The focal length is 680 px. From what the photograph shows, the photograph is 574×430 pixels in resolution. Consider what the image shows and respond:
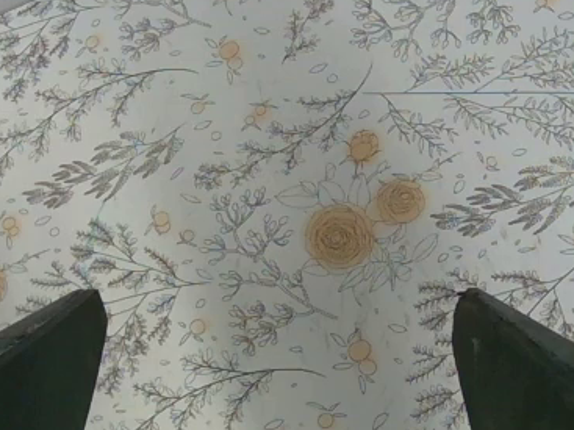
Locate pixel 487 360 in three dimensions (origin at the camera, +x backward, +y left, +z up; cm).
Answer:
(-12.5, -3.7, -2.7)

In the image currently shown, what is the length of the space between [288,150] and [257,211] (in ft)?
0.136

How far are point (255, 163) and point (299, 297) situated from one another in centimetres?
8.6

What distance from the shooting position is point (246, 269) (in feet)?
1.299

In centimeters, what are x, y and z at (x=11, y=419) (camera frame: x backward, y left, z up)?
(-10.0, 4.1, -3.1)

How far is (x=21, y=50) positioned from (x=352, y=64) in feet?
0.734

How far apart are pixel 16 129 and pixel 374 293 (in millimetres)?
254

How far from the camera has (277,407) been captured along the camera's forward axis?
1.232ft

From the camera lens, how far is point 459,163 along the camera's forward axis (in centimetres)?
39.2

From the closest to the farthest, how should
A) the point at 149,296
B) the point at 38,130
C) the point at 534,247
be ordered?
the point at 534,247 < the point at 149,296 < the point at 38,130

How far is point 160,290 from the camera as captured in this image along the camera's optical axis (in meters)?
0.401

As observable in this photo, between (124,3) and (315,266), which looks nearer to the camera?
(315,266)

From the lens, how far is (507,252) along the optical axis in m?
0.377

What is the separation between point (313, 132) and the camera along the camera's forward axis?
1.344ft

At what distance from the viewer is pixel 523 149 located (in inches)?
15.29

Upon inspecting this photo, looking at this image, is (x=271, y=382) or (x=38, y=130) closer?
(x=271, y=382)

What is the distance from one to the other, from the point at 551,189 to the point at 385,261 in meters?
0.101

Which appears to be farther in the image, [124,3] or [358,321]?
[124,3]

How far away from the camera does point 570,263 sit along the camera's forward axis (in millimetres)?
370

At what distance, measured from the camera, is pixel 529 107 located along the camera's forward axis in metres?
0.393

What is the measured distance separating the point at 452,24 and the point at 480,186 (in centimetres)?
10.3

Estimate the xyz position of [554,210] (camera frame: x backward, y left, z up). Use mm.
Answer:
(-378, -149, 3)

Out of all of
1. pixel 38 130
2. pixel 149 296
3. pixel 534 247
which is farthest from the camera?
pixel 38 130
